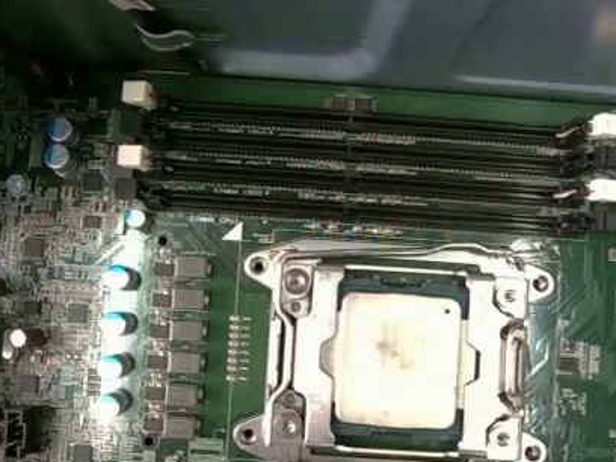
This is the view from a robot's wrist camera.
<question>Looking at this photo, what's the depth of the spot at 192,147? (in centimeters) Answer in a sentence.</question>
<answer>The camera sees the spot at 192,147 at a depth of 19.8 cm.</answer>
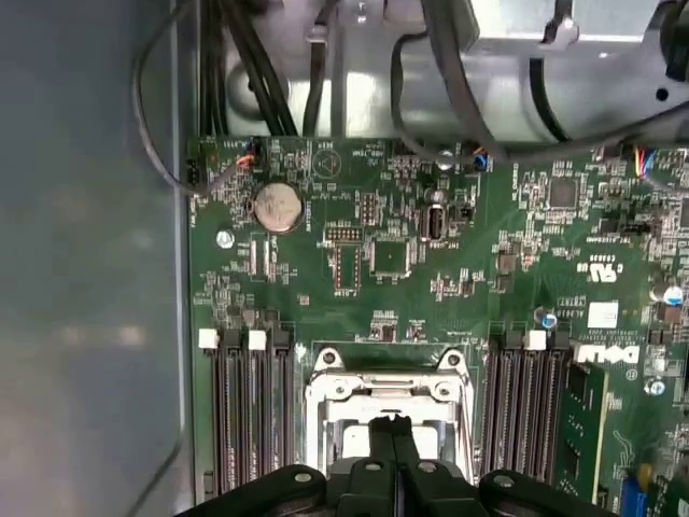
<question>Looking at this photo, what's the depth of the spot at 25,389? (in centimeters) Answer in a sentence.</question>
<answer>The camera sees the spot at 25,389 at a depth of 9.4 cm.</answer>
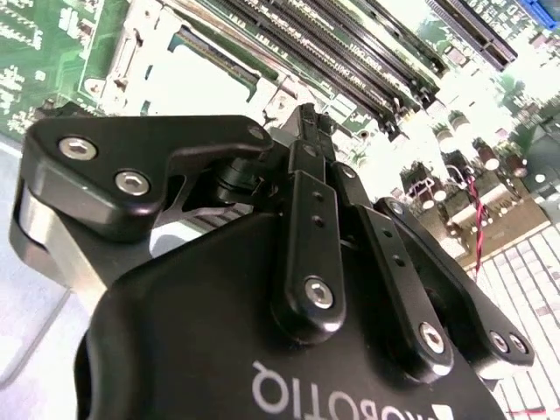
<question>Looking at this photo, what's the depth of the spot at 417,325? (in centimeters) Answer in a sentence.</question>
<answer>The camera sees the spot at 417,325 at a depth of 7.6 cm.</answer>
